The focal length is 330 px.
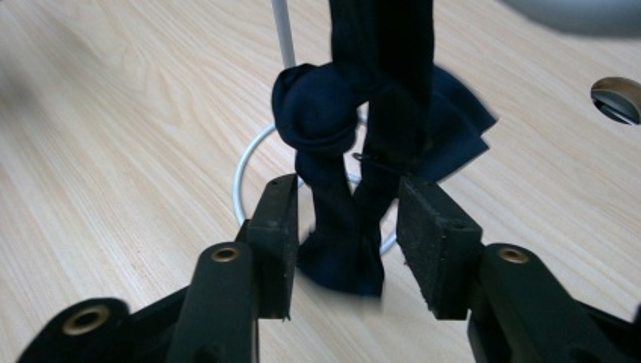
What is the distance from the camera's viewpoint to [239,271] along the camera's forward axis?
0.065 meters

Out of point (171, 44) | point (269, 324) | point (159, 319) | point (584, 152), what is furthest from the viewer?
point (171, 44)

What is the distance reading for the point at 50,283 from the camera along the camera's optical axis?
0.769 ft

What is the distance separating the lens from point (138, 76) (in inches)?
12.29

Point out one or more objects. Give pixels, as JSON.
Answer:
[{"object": "dark navy knotted cloth", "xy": [340, 114]}, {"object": "ring", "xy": [241, 173]}]

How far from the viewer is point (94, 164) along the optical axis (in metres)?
0.275

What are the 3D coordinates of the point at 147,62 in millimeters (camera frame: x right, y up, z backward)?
(-168, 115, -319)

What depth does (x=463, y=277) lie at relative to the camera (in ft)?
0.245

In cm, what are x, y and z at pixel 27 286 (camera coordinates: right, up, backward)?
(-20.9, -7.6, -23.4)

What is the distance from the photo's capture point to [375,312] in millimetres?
215

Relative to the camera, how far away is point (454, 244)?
0.072 metres

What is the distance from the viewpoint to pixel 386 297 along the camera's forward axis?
0.219 metres

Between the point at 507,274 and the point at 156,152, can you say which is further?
the point at 156,152

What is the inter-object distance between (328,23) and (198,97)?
0.483 feet

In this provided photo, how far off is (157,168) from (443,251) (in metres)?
0.254

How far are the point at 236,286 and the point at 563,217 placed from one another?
0.258m

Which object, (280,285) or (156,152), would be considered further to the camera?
(156,152)

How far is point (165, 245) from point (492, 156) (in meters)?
0.258
